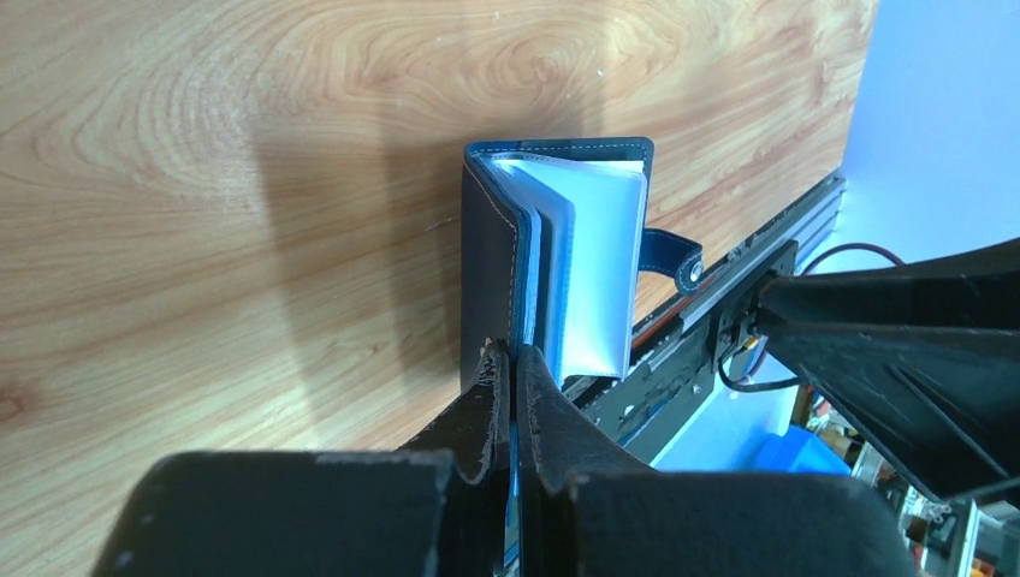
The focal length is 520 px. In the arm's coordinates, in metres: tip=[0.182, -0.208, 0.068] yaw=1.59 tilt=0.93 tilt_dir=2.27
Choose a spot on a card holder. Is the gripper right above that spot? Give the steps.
Card holder: pixel (557, 241)
Where the gripper would land: (389, 297)
Error right in the picture ≈ 0.001 m
Error up in the picture ≈ 0.036 m
Picture right, in the arm's axes = (cos(yaw), sin(yaw)) = (cos(1.59), sin(1.59)) = (-0.019, 1.000)
Picture up, in the arm's axes = (-sin(yaw), cos(yaw)) = (-1.000, -0.019)
Move = error right · picture right + error up · picture up = 0.001 · (-0.019, 1.000) + 0.036 · (-1.000, -0.019) = (-0.036, 0.000) m
New position = tip + move = (0.182, -0.208) + (-0.036, 0.000) = (0.146, -0.208) m
Distance to move = √((-0.036)² + 0.000²) = 0.036 m
Lined up (within 0.02 m)? 0.036 ≥ 0.02, so no
